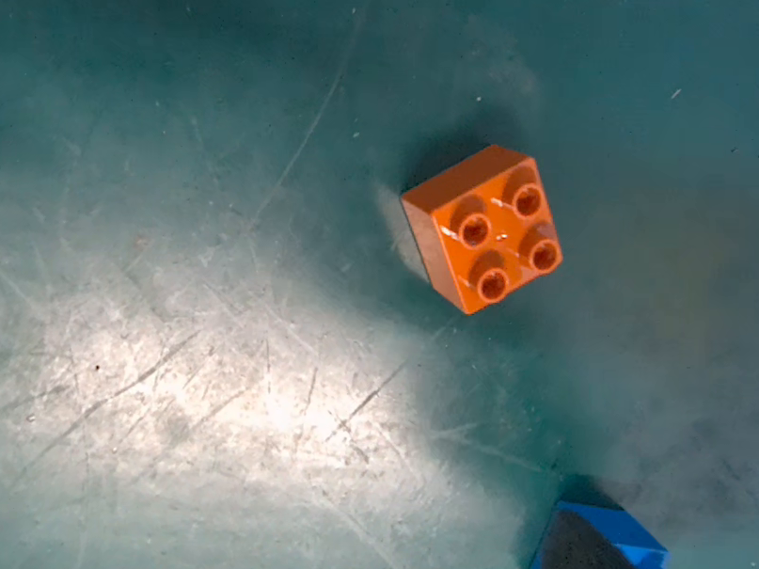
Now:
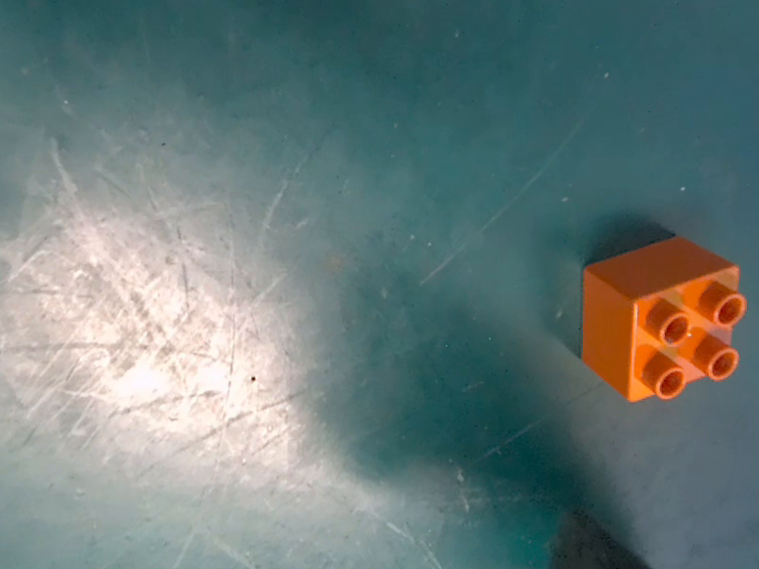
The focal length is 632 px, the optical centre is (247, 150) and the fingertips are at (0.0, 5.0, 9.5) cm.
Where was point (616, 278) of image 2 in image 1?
[423, 197]
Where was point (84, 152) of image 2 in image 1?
out of view
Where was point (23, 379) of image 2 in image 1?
out of view
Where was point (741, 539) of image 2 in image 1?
[698, 444]
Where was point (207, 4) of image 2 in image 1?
out of view
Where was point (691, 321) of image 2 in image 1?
[491, 220]
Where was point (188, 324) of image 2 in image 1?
[17, 326]
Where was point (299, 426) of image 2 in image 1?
[159, 405]
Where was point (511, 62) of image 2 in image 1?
[251, 21]
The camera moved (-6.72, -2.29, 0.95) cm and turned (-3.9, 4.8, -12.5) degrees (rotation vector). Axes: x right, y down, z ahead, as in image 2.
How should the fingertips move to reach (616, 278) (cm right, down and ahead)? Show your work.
Match in image 1: (423, 197)
Lens distortion: small
With the camera's turn undone = (423, 197) rotated by (3.9, -4.8, 12.5) degrees = (358, 184)
Shift in x = 358 - 616 = -258 px
Pixels from centre = 358 - 247 = 111 px
Depth = (focal length * move right - pixels from centre * move ahead) / shift = (632 * (-6.72) - 111 * 0.95) / (-258) = (-4247.04 - 105.45) / (-258) = -4352.49 / (-258) = 16.9 cm
Right of the camera ~ 9.9 cm
Down from the camera ~ 3.2 cm
From the fingertips = (right, down, depth) - fingertips = (9.9, 3.2, 16.9) - (0.0, 5.0, 9.5) = (9.9, -1.8, 7.4) cm
Would the fingertips close on that exact spot? no
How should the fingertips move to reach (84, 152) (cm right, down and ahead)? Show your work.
Match in image 1: out of view, so can't triangulate
Depth by eye ~ 13.5 cm
Right of the camera = (x - centre x) * depth / focal length = (84 - 247) * 13.5 / 632 = -3.5 cm
Down from the camera = (y - centre y) * depth / focal length = (152 - 150) * 13.5 / 632 = 0.0 cm
From the fingertips = (right, down, depth) - fingertips = (-3.5, 0.0, 13.5) - (0.0, 5.0, 9.5) = (-3.5, -5.0, 4.0) cm
Would the fingertips close on that exact spot? no
